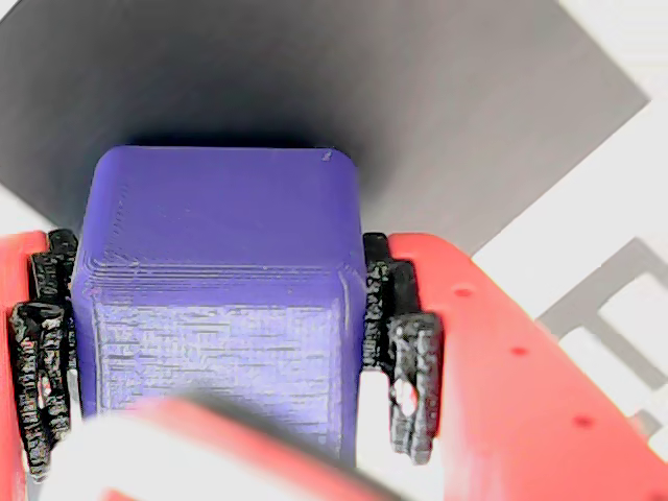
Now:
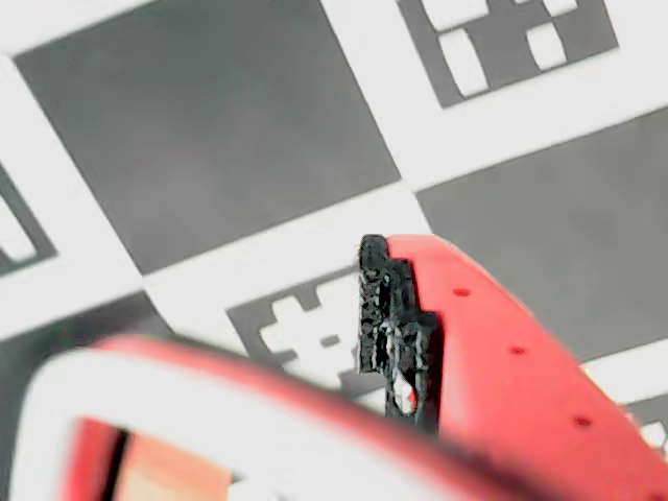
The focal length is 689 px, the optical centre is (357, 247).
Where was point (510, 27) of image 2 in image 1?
out of view
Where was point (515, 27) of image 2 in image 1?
out of view
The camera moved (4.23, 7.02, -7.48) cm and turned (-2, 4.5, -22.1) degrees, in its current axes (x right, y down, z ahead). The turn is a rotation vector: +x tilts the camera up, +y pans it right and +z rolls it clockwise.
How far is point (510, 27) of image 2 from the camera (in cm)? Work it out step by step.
Same point in image 1: out of view, so can't triangulate
Depth by eye ≈ 21.0 cm
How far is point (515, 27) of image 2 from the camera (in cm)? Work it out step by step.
Same point in image 1: out of view, so can't triangulate
Depth by eye ≈ 21.0 cm
